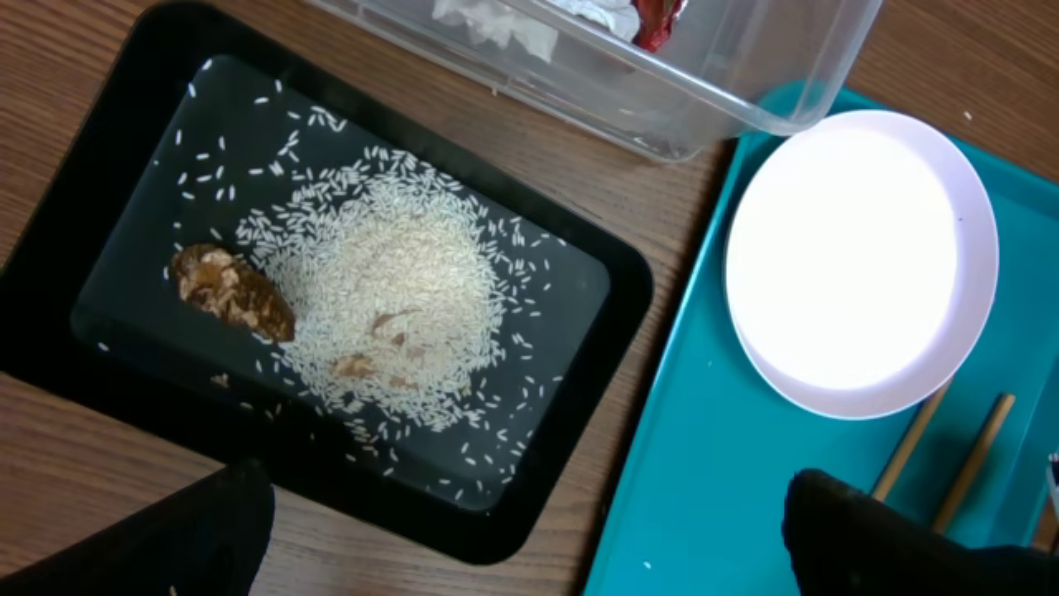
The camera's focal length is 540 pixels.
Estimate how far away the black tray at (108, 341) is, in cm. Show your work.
Physical span ≈ 27.0 cm
Opposite edges: (64, 165), (576, 440)
Span in the image = √((576 - 64)² + (440 - 165)²) = 581 px
Depth = focal length × physical span / span in the image = 540 × 27.0 / 581 = 25.1 cm
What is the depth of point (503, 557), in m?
0.279
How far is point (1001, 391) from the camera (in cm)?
37.1
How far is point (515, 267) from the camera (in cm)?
30.4
